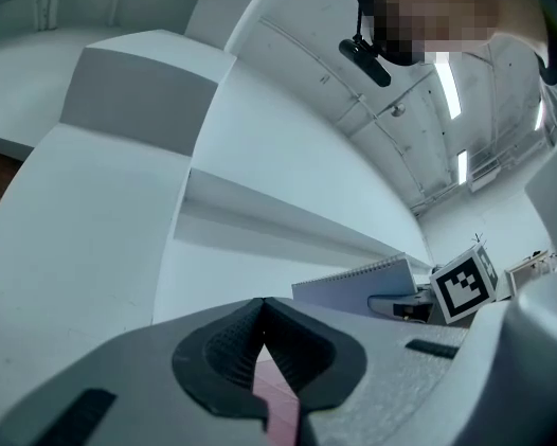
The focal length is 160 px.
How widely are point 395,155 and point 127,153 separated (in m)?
3.254

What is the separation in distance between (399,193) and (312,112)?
9.517 ft

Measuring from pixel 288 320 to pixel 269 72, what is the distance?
2.058m

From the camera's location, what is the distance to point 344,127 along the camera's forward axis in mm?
1929

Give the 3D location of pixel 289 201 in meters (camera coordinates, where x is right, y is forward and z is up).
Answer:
(0.040, 0.569, 0.076)

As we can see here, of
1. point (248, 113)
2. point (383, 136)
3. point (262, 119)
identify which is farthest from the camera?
point (383, 136)

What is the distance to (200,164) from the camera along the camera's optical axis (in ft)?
1.298

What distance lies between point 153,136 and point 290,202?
467 mm

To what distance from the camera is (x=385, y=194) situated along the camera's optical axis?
1.942 m

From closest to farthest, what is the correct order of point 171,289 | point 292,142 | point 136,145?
point 136,145 → point 171,289 → point 292,142

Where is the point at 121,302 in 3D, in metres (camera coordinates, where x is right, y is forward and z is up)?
(-0.240, 0.165, -0.128)

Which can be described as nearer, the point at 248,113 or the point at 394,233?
the point at 248,113

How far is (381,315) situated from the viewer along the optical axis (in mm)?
221

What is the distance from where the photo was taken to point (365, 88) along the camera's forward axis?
1591 millimetres

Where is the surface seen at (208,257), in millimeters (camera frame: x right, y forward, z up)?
(-217, 461, -111)

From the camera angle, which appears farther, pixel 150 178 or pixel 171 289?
pixel 171 289

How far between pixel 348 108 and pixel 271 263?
2.098 meters

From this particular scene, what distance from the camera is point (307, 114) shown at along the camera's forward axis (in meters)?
1.346

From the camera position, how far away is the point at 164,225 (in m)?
0.257

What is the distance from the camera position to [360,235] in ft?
2.919

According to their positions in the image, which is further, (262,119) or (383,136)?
(383,136)

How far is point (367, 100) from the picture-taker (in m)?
1.727

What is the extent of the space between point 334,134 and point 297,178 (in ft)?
4.354
